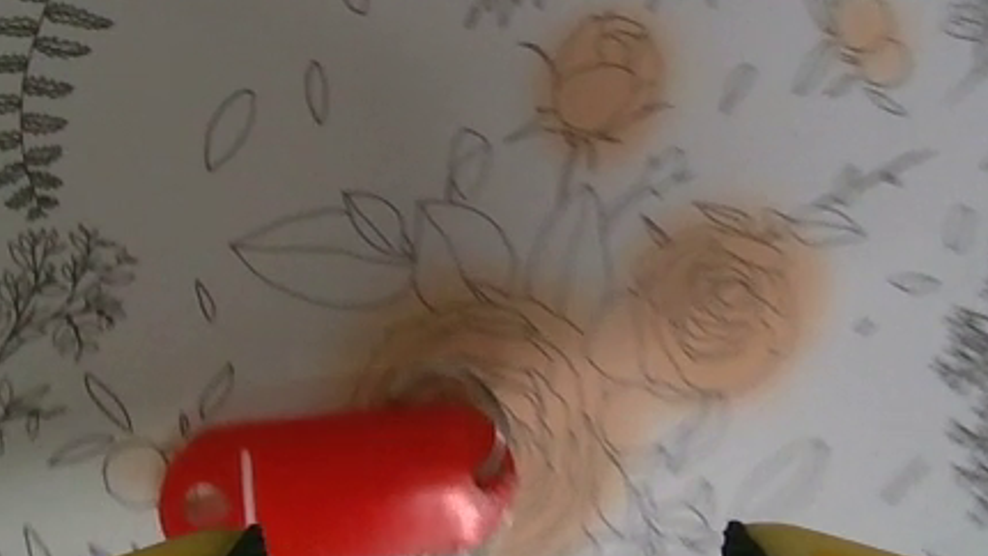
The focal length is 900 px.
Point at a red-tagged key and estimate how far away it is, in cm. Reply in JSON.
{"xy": [368, 488], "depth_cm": 12.5}
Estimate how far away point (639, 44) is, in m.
0.138
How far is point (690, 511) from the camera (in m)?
0.138
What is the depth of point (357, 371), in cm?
13.0
